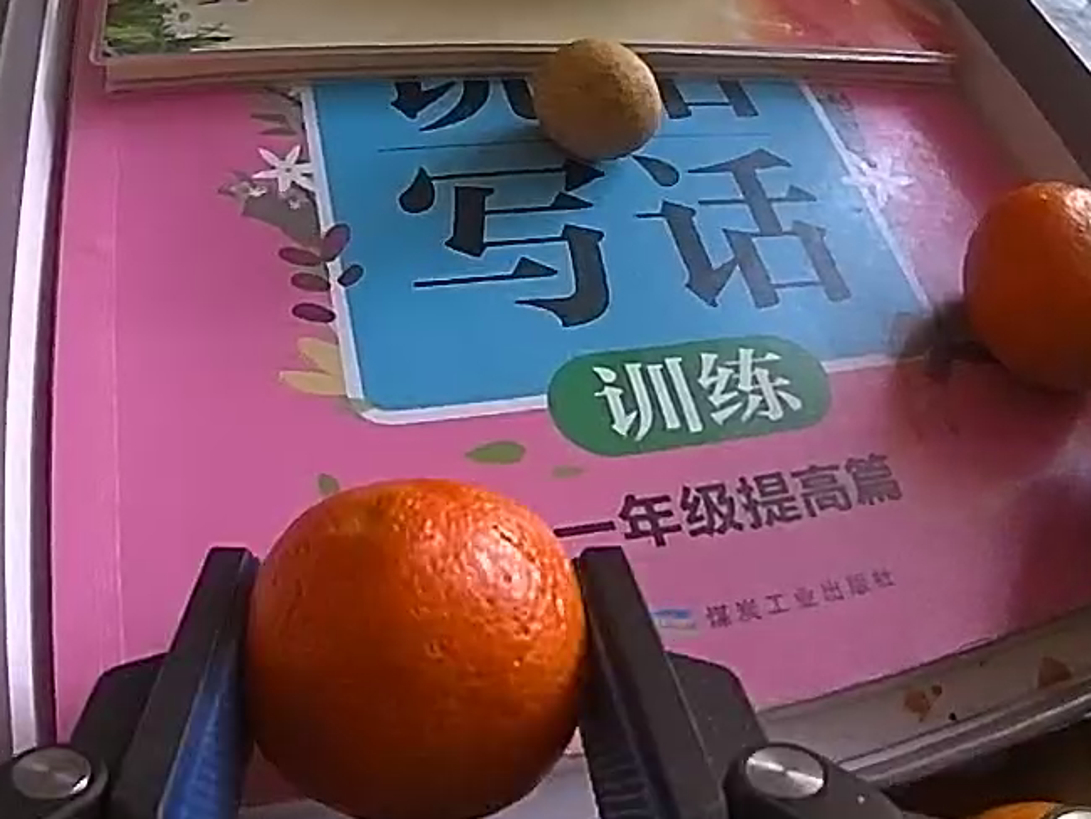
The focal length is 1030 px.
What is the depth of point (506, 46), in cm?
21.1
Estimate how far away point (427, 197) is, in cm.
19.0
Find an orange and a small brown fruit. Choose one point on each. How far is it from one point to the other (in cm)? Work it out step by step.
Orange: at (410, 616), depth ≈ 9.6 cm
Small brown fruit: at (596, 94), depth ≈ 18.7 cm
Gap in the image plane ≈ 7.7 cm
Depth gap = 18.7 − 9.6 = 9.1 cm
Distance = √(gap in the image plane² + depth gap²) = √(7.7² + 9.1²) = 11.9 cm
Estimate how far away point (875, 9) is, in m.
0.237
